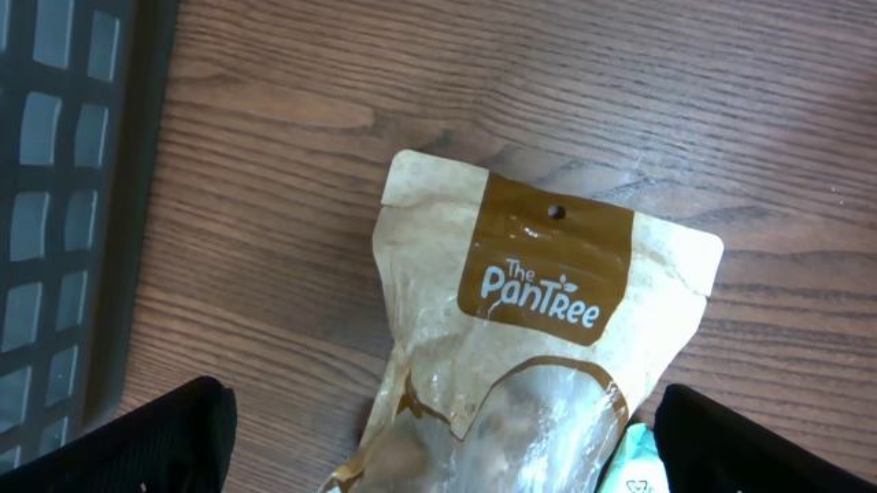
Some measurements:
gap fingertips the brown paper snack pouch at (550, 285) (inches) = 4.0
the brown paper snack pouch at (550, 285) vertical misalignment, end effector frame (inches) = down: 0.9
